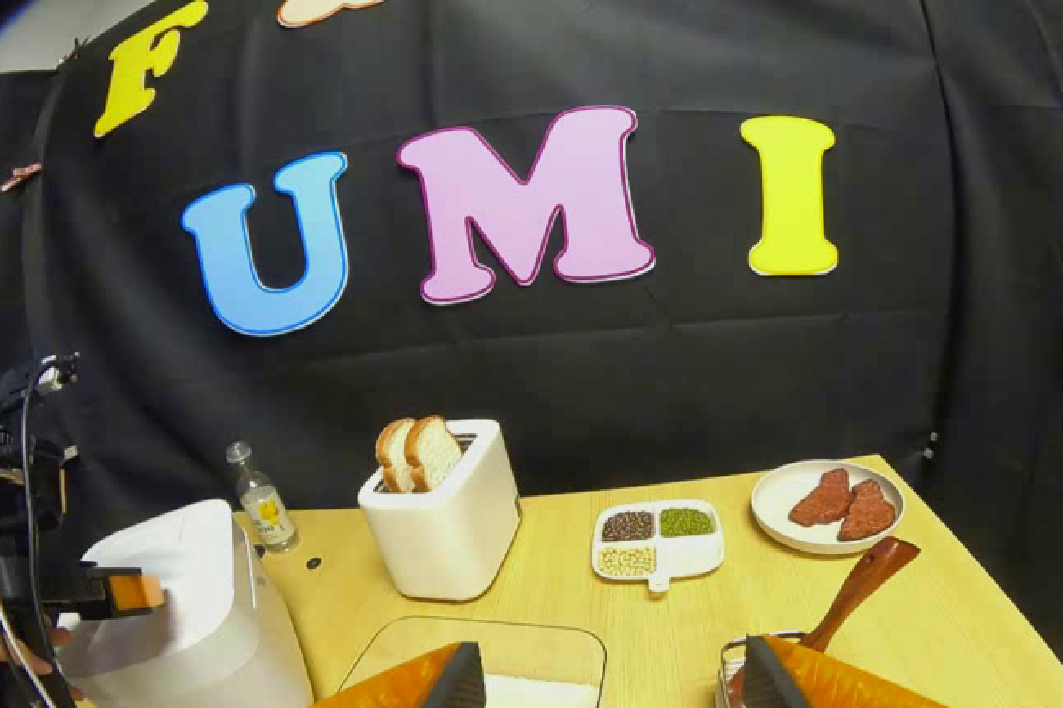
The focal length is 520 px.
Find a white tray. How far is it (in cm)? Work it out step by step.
Position in the image: (658, 542)
Opposite edges: (591, 553), (725, 541)
Size in pixels = sqrt((725 - 591)^2 + (553 - 541)^2) = 135 px
Real size ≈ 16.2 cm
Depth = focal length * real size / size in pixels = 520 * 16.2 / 135 = 62.4 cm
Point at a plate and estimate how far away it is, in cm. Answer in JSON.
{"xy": [779, 497], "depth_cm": 66.4}
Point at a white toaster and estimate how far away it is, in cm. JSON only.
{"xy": [448, 530], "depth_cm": 52.1}
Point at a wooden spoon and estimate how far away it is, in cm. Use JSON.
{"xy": [857, 586], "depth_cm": 30.1}
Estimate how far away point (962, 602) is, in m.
0.41
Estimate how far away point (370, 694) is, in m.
0.10
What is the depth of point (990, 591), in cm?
40.9
